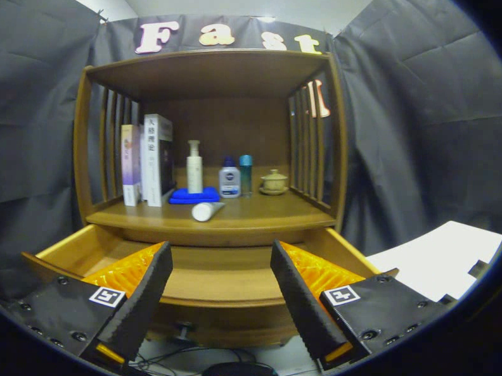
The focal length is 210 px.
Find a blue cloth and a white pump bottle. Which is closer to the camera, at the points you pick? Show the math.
Blue cloth: pixel (181, 197), depth ≈ 54.0 cm
White pump bottle: pixel (195, 160), depth ≈ 60.1 cm
Depths: 54.0 < 60.1
Closer: blue cloth
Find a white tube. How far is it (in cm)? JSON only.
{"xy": [203, 211], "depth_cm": 40.3}
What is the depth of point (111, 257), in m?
0.386
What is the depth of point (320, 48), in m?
1.279
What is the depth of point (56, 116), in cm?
73.6
